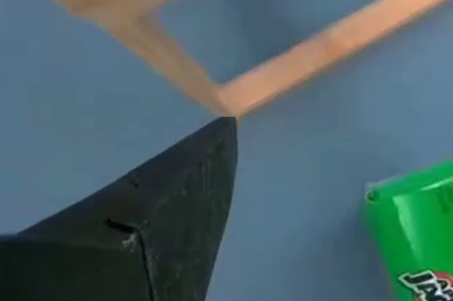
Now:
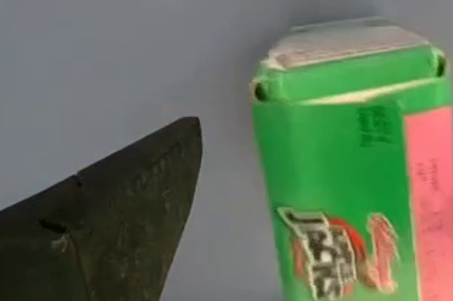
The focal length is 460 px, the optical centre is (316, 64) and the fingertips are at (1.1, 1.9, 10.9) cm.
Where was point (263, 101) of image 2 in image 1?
[374, 201]
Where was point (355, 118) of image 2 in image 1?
[435, 196]
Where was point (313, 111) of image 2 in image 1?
[407, 198]
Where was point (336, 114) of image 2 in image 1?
[422, 196]
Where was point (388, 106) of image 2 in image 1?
[452, 185]
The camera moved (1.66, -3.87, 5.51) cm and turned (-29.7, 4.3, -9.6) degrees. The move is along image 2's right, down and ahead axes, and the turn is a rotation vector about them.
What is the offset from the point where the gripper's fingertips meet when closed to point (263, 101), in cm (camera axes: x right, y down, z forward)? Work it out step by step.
In image 1: (374, 201)
Lens distortion: small
Without the rotation = (374, 201) rotated by (29.7, -4.3, 9.6) degrees = (335, -38)
Disparity in y = -38 − 101 = -139 px
Pixels from centre = -38 − 64 = -102 px
Depth = (focal length × move down − pixels from centre × move ahead) ÷ disparity = (460 × (-3.87) − (-102) × 5.51) ÷ (-139) = (-1780.2 − (-562.02)) ÷ (-139) = -1218.18 ÷ (-139) = 8.8 cm
Right of the camera = (x − centre x) × depth ÷ focal length = (263 − 316) × 8.8 ÷ 460 = -1.0 cm
Down from the camera = (y − centre y) × depth ÷ focal length = (101 − 64) × 8.8 ÷ 460 = 0.7 cm
From the fingertips = (right, down, depth) − fingertips = (-1.0, 0.7, 8.8) − (1.1, 1.9, 10.9) = (-2.1, -1.2, -2.1) cm
If I closed now, would that point be between the fingertips? no
